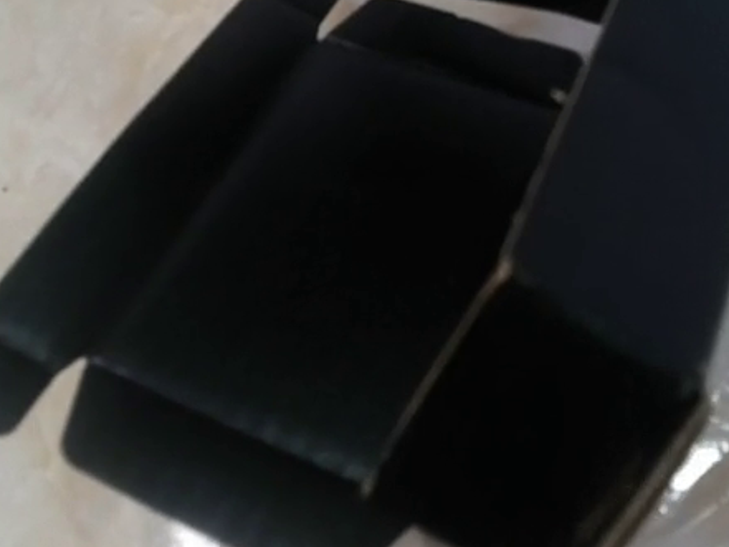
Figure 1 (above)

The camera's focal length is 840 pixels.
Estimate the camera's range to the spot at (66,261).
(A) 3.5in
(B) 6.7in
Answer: B
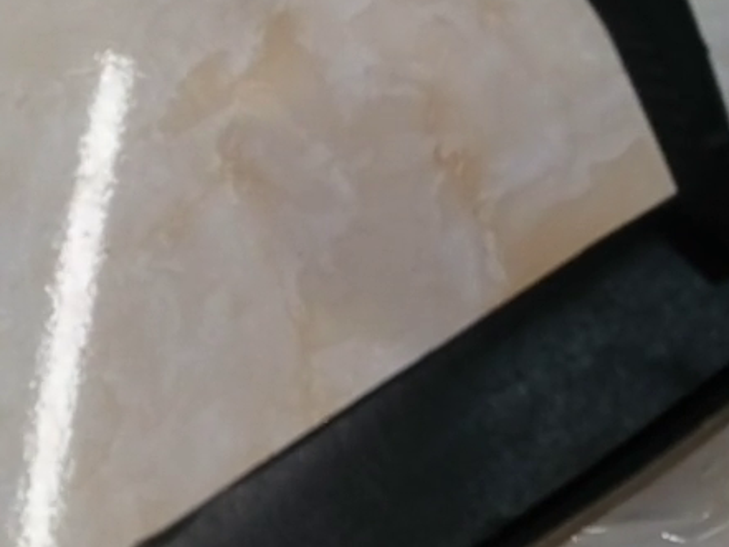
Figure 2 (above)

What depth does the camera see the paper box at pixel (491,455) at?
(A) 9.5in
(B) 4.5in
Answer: B
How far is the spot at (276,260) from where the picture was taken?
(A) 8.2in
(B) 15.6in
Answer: A
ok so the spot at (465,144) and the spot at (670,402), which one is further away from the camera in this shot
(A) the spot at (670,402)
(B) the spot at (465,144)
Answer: B
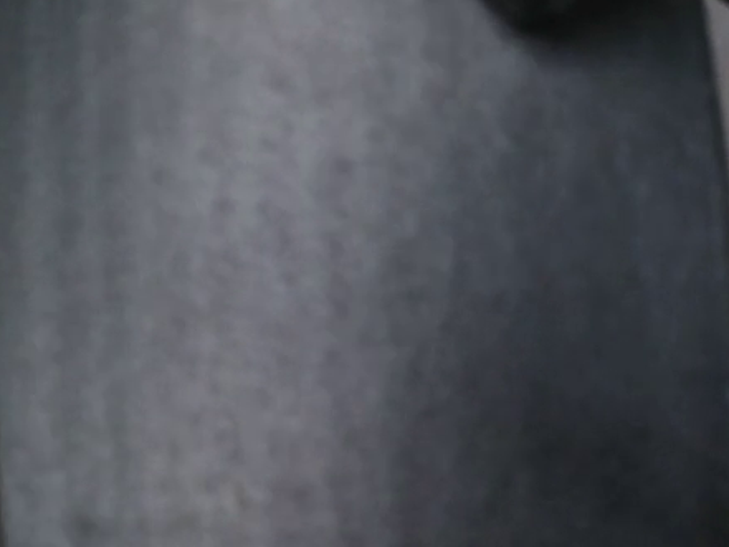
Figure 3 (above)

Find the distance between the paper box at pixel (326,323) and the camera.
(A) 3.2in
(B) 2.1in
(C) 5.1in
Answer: A
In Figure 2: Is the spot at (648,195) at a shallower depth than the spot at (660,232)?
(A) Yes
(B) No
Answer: B
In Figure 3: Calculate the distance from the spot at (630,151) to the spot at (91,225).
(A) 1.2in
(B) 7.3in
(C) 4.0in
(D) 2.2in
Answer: D
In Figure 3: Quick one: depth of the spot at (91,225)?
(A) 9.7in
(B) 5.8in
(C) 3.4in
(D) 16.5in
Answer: C
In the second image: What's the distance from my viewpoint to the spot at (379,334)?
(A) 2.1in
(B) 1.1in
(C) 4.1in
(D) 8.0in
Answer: D
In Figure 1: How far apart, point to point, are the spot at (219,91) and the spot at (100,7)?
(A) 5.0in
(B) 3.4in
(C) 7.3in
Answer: A
